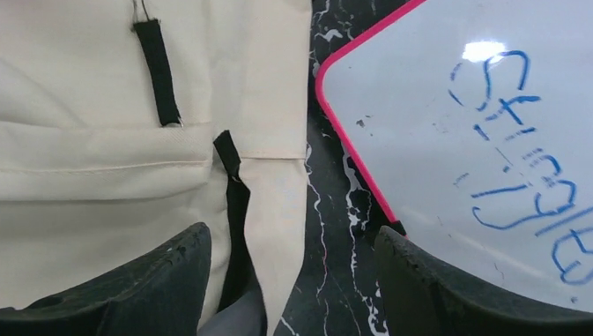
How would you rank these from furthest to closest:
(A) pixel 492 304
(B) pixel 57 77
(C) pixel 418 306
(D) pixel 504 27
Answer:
(D) pixel 504 27 > (B) pixel 57 77 > (C) pixel 418 306 > (A) pixel 492 304

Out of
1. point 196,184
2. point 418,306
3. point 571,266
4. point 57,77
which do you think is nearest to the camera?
point 418,306

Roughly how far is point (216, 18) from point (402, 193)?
179 millimetres

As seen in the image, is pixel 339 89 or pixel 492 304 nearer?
pixel 492 304

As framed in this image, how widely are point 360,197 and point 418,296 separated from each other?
22.7 centimetres

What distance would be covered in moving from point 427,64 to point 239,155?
0.140 metres

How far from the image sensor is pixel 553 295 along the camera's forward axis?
0.905 ft

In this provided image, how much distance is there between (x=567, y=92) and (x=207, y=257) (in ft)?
0.779

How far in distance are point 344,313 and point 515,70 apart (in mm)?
218

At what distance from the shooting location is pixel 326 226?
0.309m

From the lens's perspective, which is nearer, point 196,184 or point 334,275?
point 196,184

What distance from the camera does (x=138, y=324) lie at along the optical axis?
0.082 meters

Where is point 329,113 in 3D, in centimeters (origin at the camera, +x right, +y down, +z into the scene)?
(2.5, -4.1, 29.1)

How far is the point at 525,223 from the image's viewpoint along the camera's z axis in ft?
0.878

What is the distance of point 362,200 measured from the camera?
1.055 feet

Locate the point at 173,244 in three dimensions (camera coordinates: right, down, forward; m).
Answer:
(-0.039, 0.024, 0.118)

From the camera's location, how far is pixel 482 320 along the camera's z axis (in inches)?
2.50

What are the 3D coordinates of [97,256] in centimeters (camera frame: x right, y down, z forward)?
(-10.5, 4.7, 19.8)

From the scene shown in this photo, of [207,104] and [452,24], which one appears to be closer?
[207,104]

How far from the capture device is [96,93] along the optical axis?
17.0cm

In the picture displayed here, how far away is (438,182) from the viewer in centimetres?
28.0

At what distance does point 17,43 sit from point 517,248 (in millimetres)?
322

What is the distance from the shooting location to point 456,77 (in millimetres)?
255
